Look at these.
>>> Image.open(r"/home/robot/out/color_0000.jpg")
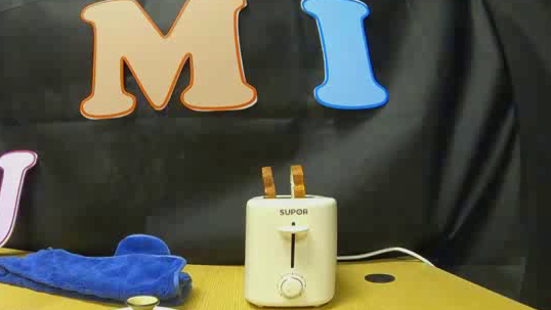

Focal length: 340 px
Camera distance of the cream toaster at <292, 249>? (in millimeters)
419

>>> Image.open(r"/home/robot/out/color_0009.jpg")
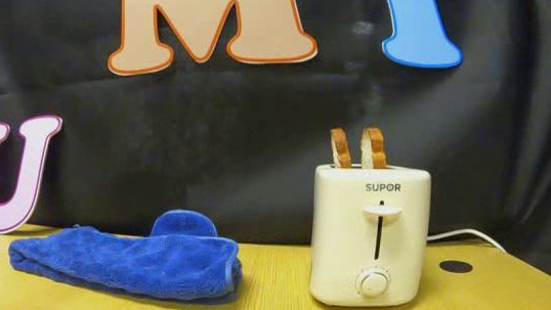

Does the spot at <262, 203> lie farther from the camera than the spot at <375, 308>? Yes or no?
Yes

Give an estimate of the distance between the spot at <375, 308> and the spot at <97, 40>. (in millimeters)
710

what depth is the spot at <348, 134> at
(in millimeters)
592

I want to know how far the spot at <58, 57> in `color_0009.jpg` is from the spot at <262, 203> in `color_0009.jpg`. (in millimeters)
556

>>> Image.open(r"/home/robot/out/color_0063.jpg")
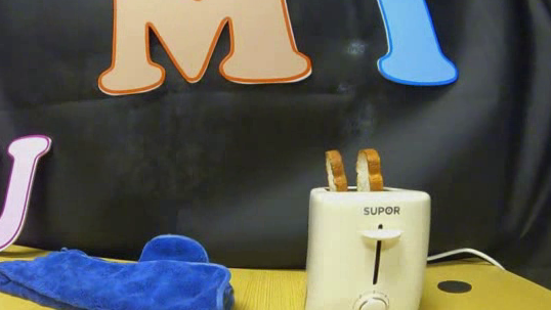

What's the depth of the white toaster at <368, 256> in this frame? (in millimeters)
307

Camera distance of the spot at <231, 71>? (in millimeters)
573

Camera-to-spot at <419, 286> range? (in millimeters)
307

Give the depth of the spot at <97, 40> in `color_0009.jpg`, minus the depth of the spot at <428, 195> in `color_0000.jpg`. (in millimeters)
-114

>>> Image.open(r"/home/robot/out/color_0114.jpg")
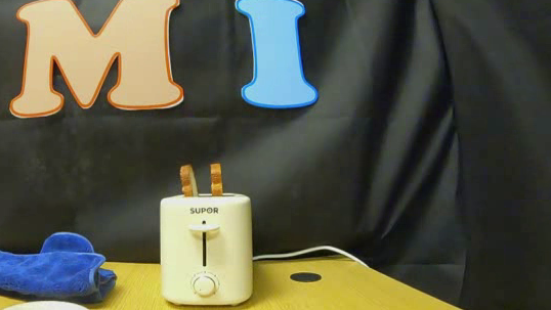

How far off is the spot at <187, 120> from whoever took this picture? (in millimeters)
672

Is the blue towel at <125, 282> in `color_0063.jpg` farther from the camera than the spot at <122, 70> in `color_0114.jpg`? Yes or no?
No

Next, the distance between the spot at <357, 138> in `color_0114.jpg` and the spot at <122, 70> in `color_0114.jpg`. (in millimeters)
537

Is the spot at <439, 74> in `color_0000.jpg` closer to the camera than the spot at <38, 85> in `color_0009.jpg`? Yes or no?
No

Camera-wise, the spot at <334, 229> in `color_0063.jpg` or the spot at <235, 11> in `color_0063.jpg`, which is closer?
spot at <334, 229> in `color_0063.jpg`

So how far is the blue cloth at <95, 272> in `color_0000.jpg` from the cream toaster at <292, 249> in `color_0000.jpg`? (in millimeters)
317

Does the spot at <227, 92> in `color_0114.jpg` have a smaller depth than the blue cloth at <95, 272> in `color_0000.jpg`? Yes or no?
No

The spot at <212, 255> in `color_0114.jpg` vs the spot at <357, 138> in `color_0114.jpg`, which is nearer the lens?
spot at <212, 255> in `color_0114.jpg`

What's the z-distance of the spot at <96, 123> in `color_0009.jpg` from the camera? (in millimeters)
584

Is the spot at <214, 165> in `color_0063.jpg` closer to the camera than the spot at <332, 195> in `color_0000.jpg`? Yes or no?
Yes

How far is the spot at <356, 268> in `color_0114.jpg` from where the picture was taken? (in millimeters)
612

